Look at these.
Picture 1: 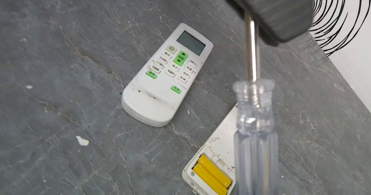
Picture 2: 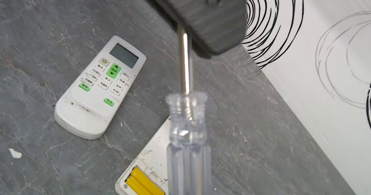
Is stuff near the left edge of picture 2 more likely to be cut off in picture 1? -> No
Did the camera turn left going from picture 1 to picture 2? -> No
